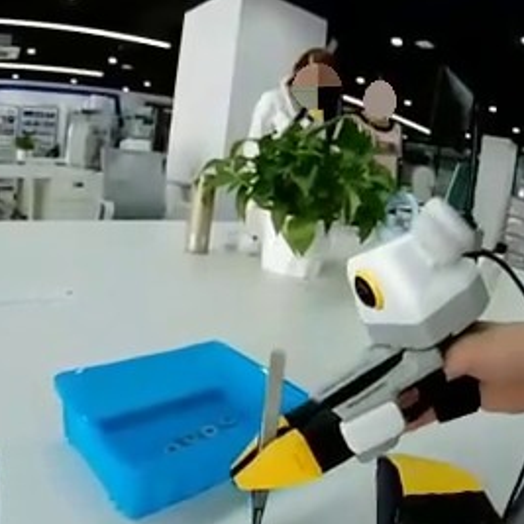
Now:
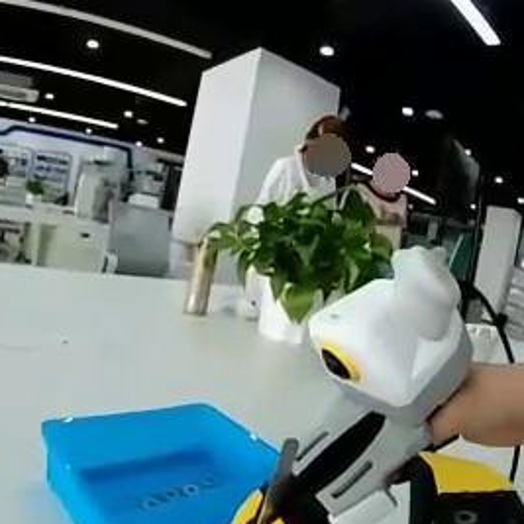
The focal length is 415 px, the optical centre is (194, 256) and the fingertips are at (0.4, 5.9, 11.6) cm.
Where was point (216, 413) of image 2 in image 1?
[229, 350]
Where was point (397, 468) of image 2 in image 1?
[411, 383]
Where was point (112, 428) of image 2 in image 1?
[126, 375]
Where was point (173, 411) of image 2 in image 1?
[185, 351]
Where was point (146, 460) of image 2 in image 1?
[162, 404]
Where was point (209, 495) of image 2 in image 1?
[227, 435]
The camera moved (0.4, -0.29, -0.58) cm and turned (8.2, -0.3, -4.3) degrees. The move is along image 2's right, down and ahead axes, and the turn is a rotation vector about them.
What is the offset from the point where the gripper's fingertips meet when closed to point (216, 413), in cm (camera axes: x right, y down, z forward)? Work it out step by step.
Same point in image 1: (229, 350)
Lens distortion: small
Corrected for the turn = (229, 350) rotated by (-8.2, 0.3, 4.3) degrees = (223, 418)
Disparity in x = 223 - 216 = 7 px, too small to triangulate
Depth ≈ 36.9 cm
Right of the camera ≈ 2.1 cm
Down from the camera ≈ 14.6 cm
From the fingertips = (right, down, depth) - fingertips = (2.1, 14.6, 36.9) - (0.4, 5.9, 11.6) = (1.7, 8.7, 25.3) cm
Between the fingers? no
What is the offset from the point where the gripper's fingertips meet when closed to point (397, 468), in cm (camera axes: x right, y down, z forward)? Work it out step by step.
Same point in image 1: (411, 383)
Lens distortion: too large to triangulate
Depth ≈ 16.7 cm
Right of the camera ≈ 10.0 cm
Down from the camera ≈ 10.4 cm
From the fingertips = (right, down, depth) - fingertips = (10.0, 10.4, 16.7) - (0.4, 5.9, 11.6) = (9.6, 4.5, 5.1) cm
Between the fingers? no
